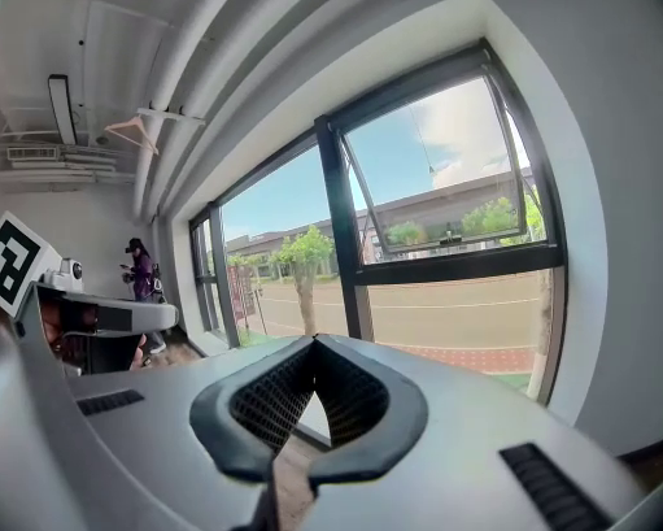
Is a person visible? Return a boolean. True
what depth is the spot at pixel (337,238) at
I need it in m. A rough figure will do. 1.0 meters
